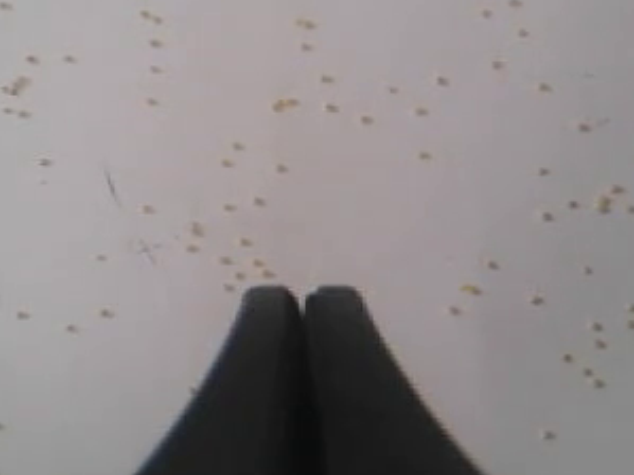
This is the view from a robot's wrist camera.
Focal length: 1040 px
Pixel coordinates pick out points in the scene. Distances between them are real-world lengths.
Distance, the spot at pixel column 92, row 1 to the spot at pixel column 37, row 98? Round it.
1 inch
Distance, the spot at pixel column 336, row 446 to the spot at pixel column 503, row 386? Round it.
6 inches
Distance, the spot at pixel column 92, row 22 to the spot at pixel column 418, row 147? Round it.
3 inches
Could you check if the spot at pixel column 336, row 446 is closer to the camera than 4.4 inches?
yes
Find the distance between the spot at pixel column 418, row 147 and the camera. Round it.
9 inches
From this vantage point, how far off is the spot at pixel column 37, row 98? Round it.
9 inches
